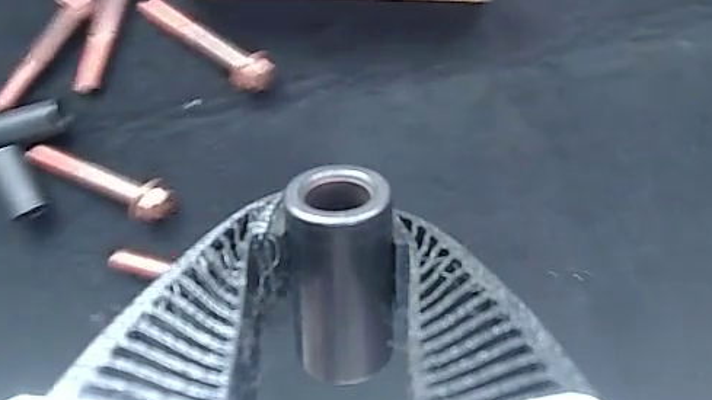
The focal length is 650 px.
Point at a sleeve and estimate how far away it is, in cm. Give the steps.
Pixel: (341, 275)
Endpoints: (338, 166), (338, 383)
Apparent span = 383 - 166 = 217 px
True span ≈ 4.3 cm
Depth = focal length * true span / apparent span = 650 * 4.3 / 217 = 12.9 cm
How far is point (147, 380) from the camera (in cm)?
8.6
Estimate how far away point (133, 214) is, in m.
0.319
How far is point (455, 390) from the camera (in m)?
0.086
